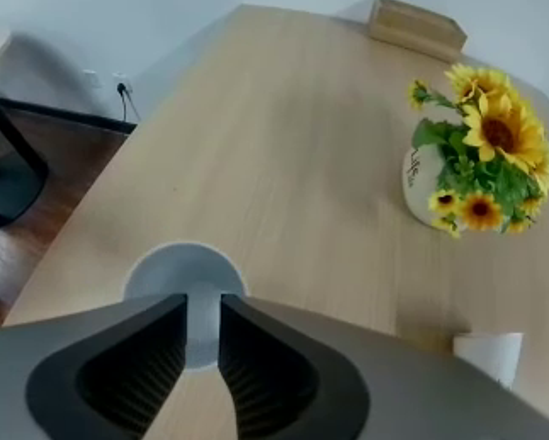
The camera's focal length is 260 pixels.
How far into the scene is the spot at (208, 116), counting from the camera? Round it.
roughly 36cm
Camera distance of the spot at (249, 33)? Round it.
roughly 50cm
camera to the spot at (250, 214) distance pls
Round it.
roughly 30cm
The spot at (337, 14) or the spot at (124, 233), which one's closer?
the spot at (124, 233)
